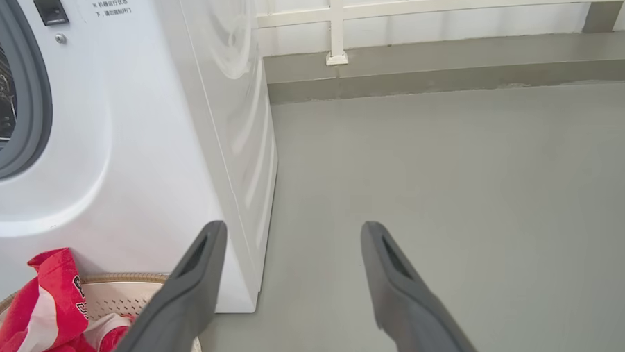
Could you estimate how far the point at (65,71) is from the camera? approximately 0.291 m
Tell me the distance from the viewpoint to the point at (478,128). approximately 0.915 m
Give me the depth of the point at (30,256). approximately 0.429 m
